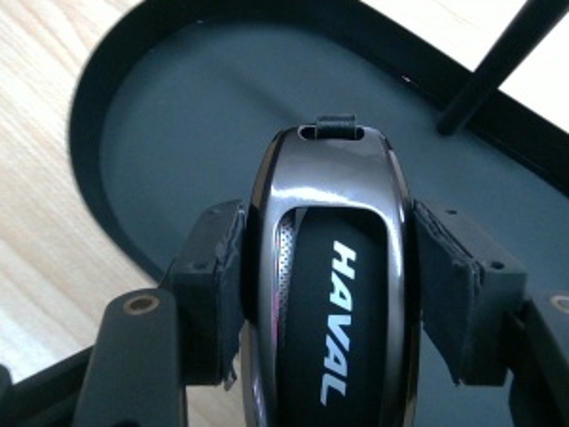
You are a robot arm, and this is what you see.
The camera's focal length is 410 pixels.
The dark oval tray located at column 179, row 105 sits 21.1 centimetres from the camera.
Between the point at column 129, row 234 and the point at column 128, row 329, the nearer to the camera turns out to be the point at column 128, row 329.
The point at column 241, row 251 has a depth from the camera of 9.0 centimetres.
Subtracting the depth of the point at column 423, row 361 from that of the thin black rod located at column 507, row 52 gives -4.0 centimetres.
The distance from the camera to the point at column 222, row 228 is 8.5 centimetres.
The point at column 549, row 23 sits 12.3 centimetres from the camera.
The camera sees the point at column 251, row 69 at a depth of 21.5 centimetres.
